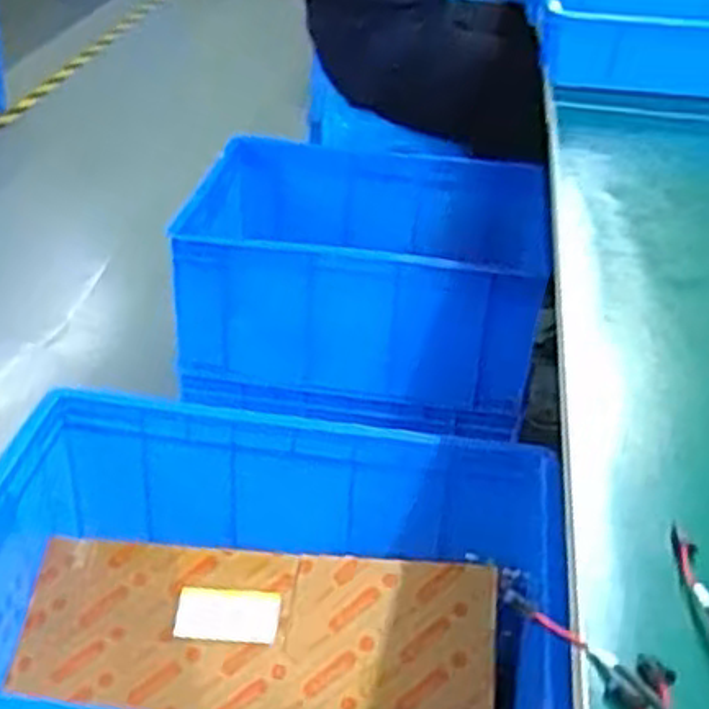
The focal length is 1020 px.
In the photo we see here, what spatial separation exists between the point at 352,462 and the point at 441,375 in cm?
42.2

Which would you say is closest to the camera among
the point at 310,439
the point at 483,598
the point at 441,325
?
the point at 483,598

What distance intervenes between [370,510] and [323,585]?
0.104 m

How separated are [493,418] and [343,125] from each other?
29.06 inches

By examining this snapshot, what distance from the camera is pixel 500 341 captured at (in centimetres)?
137.4

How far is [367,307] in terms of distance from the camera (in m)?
1.419

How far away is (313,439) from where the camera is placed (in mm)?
1040

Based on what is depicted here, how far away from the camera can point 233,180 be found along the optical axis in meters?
1.647

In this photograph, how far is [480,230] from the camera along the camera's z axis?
65.01 inches

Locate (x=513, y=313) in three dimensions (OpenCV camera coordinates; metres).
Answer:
(0.205, -0.052, 1.337)

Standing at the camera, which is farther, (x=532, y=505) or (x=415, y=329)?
(x=415, y=329)

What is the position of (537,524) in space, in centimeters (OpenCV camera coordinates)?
(18.4, 17.2, 102.8)

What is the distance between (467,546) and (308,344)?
0.513 metres

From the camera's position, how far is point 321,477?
3.450 feet

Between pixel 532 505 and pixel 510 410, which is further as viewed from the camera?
pixel 510 410

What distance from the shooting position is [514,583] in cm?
104.0

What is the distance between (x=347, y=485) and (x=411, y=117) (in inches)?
47.13

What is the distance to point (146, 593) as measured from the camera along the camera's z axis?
0.994m

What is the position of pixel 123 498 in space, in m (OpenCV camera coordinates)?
(-0.246, 0.154, 1.070)

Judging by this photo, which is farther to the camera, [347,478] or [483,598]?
[347,478]

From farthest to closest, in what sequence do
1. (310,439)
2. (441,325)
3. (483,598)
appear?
(441,325) → (310,439) → (483,598)

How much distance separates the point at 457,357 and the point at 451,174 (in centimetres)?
39.5

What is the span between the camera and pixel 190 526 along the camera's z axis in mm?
1073
